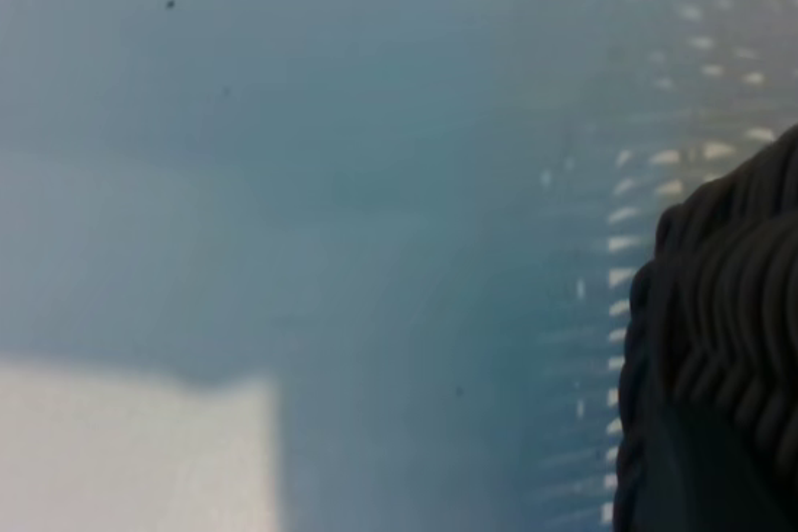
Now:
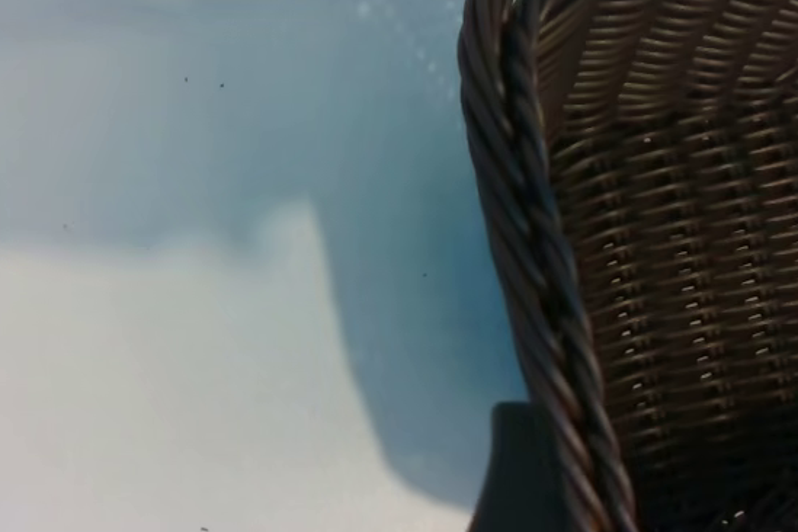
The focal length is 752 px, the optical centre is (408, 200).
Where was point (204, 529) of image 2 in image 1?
out of view
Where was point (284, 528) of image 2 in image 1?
out of view
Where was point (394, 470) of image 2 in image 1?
out of view
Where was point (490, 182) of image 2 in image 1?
moved
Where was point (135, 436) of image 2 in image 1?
out of view
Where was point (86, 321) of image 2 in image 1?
out of view
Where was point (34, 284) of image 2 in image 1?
out of view
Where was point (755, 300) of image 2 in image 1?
out of view
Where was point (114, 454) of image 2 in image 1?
out of view
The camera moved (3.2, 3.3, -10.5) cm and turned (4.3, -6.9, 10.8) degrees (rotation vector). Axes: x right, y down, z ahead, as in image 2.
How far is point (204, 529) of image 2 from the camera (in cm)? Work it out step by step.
Match in image 1: out of view, so can't triangulate
Depth by eye: about 14.9 cm
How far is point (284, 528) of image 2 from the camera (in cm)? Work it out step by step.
Match in image 1: out of view, so can't triangulate
Depth by eye: about 15.3 cm
